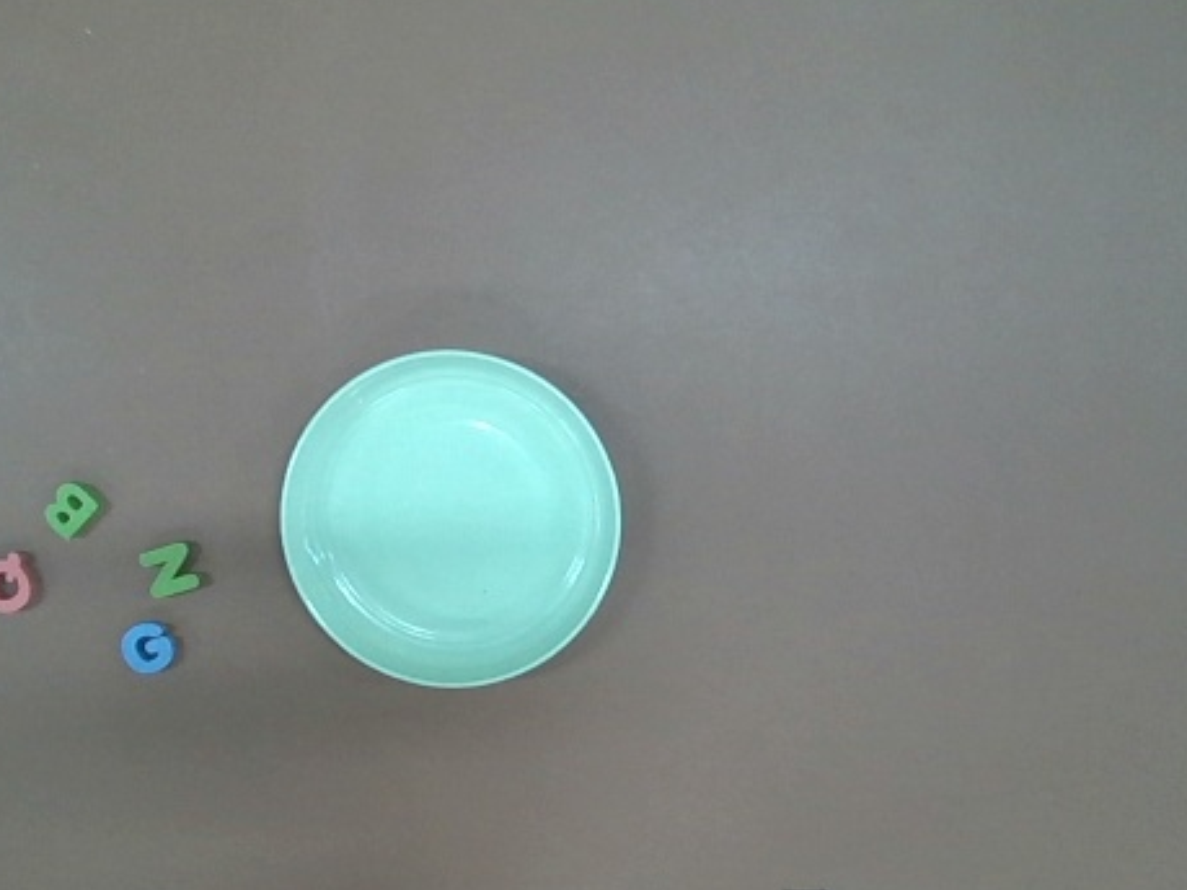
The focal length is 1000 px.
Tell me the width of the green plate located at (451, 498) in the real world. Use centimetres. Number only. 19.6
